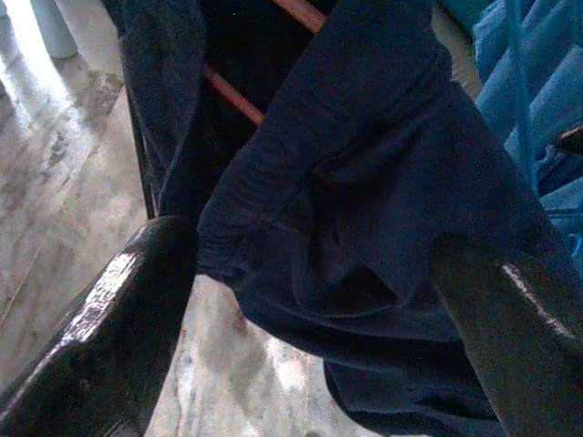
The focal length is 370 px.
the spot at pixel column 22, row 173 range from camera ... 0.893 meters
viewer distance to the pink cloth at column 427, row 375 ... no pink cloth in this image
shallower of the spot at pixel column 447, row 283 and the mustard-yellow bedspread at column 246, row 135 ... not in the image
